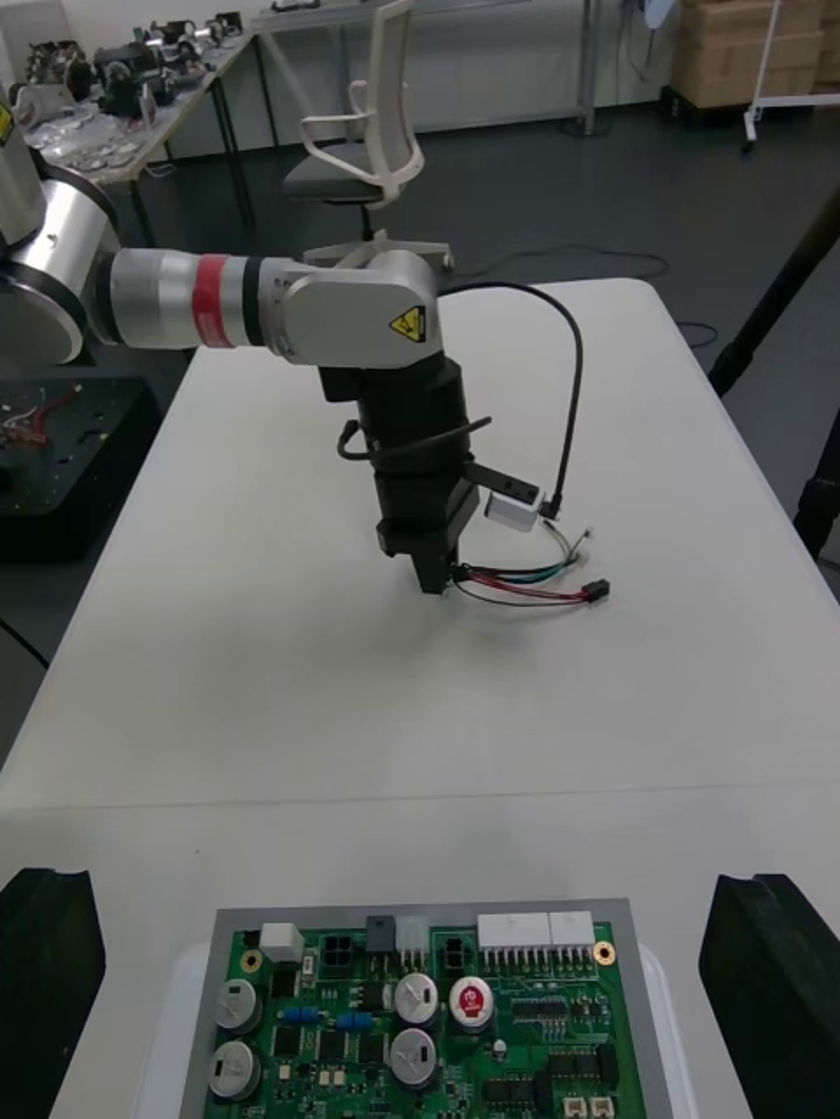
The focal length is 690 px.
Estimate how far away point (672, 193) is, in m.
3.463
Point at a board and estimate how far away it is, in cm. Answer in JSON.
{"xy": [567, 1032], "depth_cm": 27.7}
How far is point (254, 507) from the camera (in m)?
0.780
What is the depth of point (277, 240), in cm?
344.8
